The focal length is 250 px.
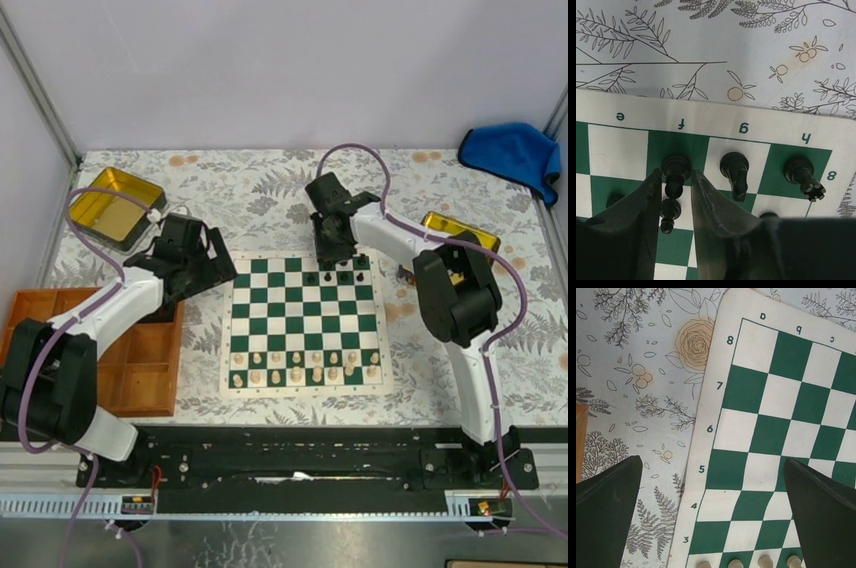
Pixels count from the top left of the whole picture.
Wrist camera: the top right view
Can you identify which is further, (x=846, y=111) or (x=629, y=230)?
(x=846, y=111)

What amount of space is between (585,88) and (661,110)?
0.05 m

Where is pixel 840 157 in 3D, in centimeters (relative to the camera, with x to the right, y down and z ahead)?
(7.5, 1.1, 16.6)

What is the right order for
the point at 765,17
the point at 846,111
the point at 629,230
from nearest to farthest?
the point at 629,230 < the point at 765,17 < the point at 846,111

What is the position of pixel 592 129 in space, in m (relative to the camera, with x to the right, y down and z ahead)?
(-0.075, -0.006, 0.145)

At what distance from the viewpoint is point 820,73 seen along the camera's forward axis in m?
0.15

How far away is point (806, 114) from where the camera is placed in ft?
0.51

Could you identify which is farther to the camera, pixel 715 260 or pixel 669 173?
pixel 669 173

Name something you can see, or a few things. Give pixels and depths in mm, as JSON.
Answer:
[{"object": "black bishop", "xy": [672, 188], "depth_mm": 142}, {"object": "black rook", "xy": [801, 172], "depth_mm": 155}, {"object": "black knight", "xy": [735, 171], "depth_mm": 146}]

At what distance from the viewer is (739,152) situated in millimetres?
159

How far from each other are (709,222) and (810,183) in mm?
86

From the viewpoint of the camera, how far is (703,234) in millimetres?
88

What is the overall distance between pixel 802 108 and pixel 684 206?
9.6cm

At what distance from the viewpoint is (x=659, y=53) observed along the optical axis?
13.4 cm

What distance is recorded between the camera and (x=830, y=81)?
5.86 inches

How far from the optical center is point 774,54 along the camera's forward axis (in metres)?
0.14

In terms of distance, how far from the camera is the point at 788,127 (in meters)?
0.16

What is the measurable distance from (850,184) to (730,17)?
0.13 meters
